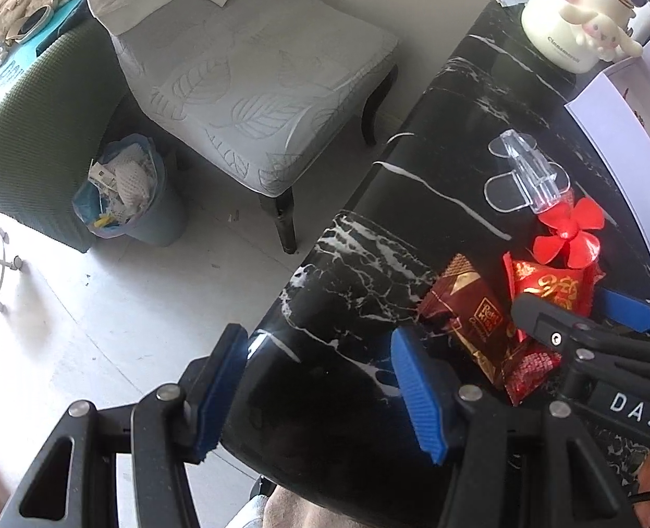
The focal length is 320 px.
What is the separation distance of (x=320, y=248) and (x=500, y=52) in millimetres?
245

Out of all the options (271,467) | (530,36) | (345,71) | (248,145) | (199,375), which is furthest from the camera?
(345,71)

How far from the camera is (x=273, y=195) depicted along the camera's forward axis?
1.732ft

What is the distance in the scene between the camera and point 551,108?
199mm

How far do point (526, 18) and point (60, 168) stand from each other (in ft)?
2.91

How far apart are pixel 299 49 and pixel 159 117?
0.994 feet

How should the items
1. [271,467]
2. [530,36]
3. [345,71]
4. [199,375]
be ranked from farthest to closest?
[345,71] → [530,36] → [271,467] → [199,375]

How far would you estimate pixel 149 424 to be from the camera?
62mm

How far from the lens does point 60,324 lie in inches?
31.90

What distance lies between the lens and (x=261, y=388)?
14.8 cm

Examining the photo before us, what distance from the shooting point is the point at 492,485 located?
0.147 ft

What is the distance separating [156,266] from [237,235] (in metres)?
0.28

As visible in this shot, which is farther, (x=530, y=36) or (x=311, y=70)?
(x=311, y=70)

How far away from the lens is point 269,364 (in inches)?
5.95

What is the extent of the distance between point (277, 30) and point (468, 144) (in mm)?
561

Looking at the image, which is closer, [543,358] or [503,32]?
[543,358]

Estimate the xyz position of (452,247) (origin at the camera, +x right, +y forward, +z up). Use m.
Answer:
(0.071, 0.168, 0.008)

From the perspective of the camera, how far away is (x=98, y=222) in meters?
0.60

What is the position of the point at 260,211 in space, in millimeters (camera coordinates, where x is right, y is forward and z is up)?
(-190, 925, 153)

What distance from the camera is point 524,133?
18.9 centimetres

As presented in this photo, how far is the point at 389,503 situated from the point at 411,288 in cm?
12.2

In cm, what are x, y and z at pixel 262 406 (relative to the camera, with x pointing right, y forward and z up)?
(-3.1, 14.6, -7.1)

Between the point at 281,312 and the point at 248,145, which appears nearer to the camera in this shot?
the point at 281,312
